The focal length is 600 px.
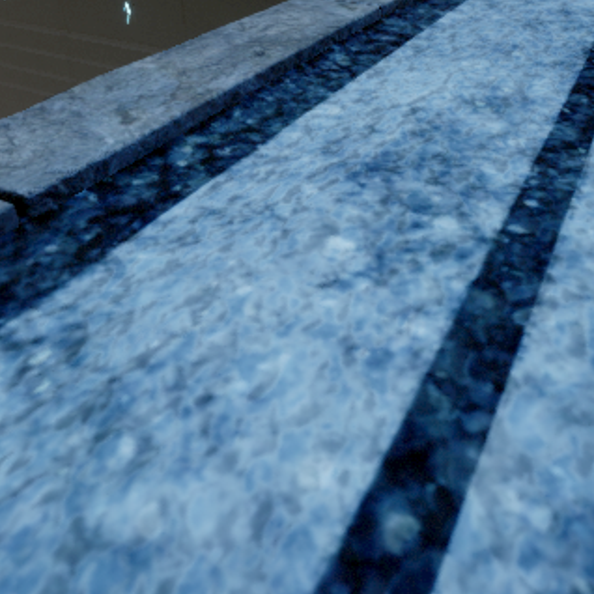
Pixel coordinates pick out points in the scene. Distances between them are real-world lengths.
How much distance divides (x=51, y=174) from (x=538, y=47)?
116 cm

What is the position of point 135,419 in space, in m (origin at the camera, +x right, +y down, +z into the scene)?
(-0.14, 0.11, 0.55)

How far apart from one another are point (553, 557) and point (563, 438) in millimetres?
111

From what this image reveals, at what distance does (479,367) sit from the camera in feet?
1.95

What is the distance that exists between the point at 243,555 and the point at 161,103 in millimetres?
841

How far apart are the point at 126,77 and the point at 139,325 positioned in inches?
28.4

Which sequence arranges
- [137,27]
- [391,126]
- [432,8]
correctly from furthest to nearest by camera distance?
[137,27] → [432,8] → [391,126]

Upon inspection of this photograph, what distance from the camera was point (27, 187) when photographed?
83 cm

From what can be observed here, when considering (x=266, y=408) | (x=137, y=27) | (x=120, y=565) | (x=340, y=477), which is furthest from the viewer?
(x=137, y=27)

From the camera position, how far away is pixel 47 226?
0.84 metres

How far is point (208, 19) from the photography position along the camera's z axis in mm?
19204

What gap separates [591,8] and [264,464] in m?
1.78

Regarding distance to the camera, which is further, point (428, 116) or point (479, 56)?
point (479, 56)

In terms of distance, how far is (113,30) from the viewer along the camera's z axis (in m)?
21.6

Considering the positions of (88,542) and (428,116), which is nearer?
(88,542)

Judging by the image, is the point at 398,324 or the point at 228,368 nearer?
the point at 228,368

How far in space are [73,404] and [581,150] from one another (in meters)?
0.85

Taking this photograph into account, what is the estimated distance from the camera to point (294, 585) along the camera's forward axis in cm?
44

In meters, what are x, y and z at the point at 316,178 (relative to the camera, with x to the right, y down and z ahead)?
(0.03, -0.19, 0.91)

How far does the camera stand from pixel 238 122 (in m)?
1.11

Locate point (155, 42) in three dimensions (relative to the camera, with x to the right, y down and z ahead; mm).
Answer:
(-5096, -9300, 20866)

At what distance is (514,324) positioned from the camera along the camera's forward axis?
64cm

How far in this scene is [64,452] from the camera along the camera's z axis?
531 millimetres
